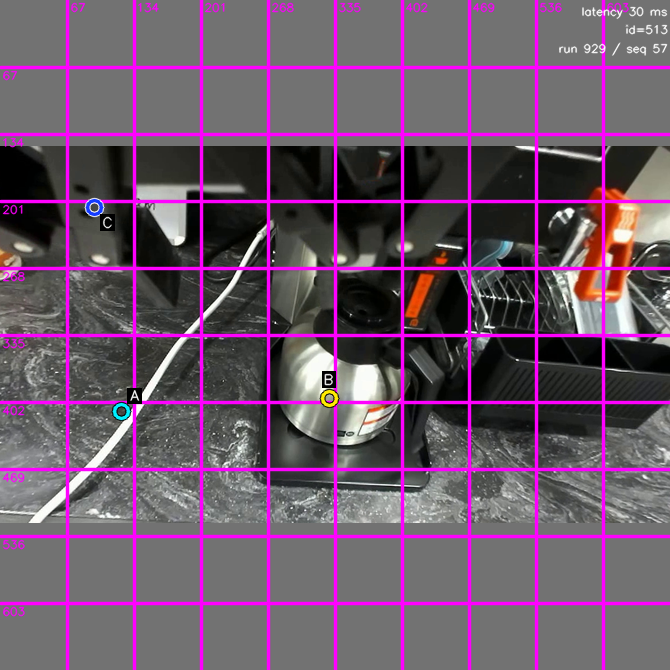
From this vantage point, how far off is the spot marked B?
49.7 centimeters
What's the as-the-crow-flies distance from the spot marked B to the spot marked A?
26.9 centimeters
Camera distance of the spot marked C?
9.1 centimeters
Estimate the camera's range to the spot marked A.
53.1 centimeters
